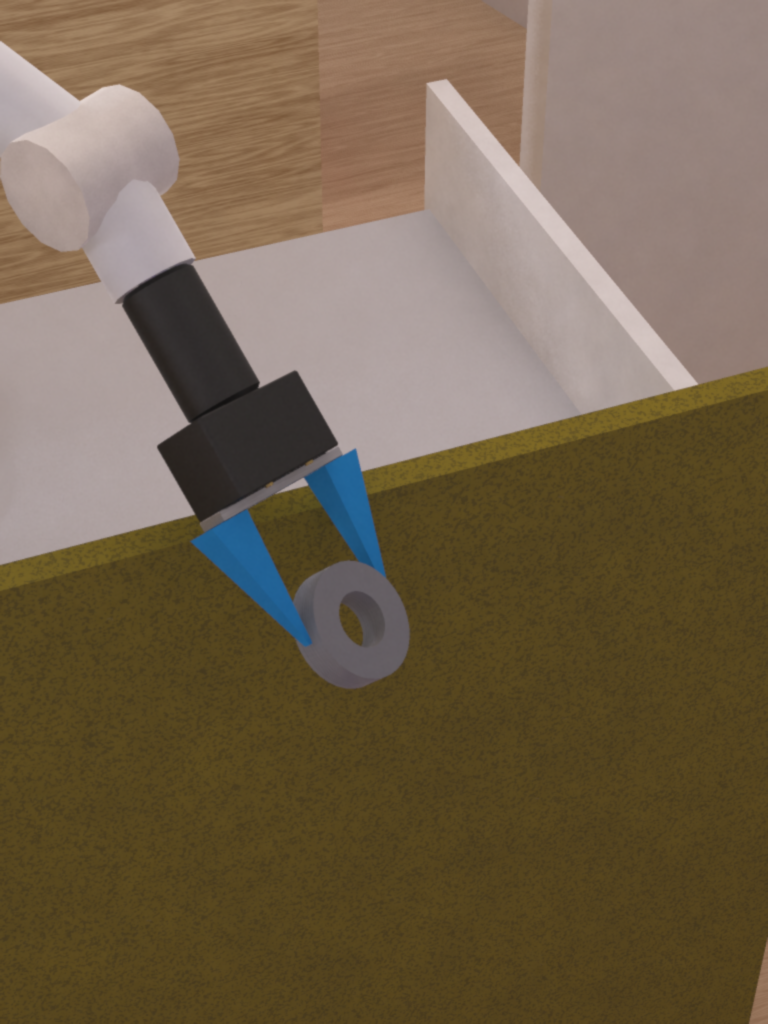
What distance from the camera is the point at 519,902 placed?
4.772 ft

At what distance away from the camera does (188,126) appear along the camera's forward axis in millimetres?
2162

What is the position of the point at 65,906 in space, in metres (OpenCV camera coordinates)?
(-0.202, 0.250, 1.262)

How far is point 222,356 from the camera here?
105.9 cm

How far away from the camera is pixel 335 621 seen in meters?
1.062

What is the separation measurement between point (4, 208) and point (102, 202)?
3.740 ft

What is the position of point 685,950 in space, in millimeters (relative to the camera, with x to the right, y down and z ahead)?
(240, 349, 1589)

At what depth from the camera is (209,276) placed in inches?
71.39

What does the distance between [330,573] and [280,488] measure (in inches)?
2.08

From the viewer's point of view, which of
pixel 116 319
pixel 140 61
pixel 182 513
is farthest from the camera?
pixel 140 61

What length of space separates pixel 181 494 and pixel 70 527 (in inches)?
3.65

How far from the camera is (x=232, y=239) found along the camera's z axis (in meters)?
2.279

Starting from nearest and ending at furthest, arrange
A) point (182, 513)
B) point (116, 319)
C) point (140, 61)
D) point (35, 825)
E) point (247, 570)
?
point (247, 570) < point (35, 825) < point (182, 513) < point (116, 319) < point (140, 61)

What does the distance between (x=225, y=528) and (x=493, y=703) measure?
323 mm

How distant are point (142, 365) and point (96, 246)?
0.661 m

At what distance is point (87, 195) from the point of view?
1.033 metres

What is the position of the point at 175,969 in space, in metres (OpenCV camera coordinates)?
(-0.141, 0.309, 1.348)

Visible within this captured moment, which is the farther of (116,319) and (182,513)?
(116,319)

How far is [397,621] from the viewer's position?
1092mm

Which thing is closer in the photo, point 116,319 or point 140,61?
point 116,319

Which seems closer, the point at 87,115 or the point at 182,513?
the point at 87,115

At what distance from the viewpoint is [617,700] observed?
4.406 feet

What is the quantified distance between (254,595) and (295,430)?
0.094 meters
